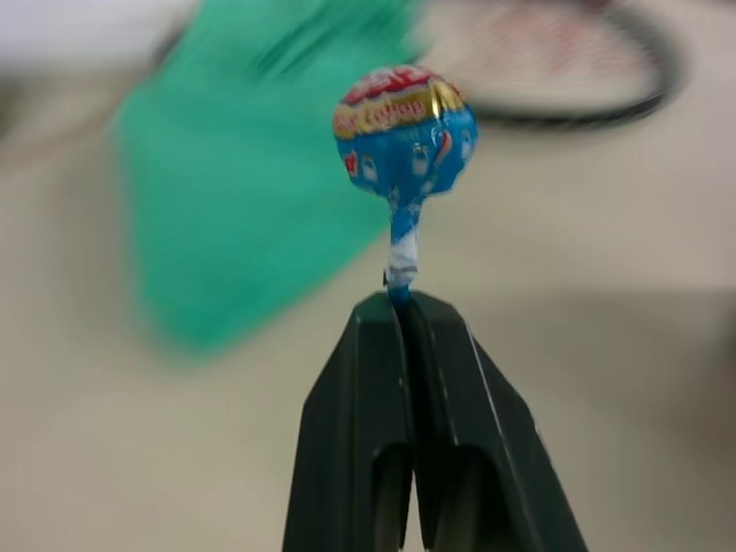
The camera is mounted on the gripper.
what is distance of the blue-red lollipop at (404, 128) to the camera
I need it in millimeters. approx. 97 millimeters
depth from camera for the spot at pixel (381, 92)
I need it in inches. approx. 4.0 inches
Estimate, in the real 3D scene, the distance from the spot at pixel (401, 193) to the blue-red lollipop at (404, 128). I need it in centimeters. approx. 1.4 centimeters
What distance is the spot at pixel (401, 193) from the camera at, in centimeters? approx. 9.9 centimeters
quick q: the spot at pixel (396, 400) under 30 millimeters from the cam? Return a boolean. false
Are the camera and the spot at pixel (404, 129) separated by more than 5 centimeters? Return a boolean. true
